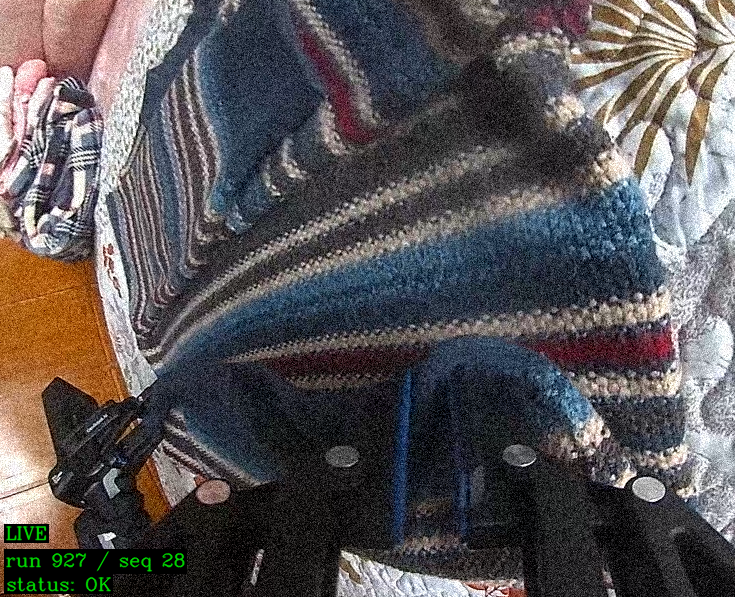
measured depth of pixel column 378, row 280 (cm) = 18
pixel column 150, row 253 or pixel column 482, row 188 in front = pixel column 482, row 188
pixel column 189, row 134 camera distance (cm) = 25
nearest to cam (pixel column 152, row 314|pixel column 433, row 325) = pixel column 433, row 325
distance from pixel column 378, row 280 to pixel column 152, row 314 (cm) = 32
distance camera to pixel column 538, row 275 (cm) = 12
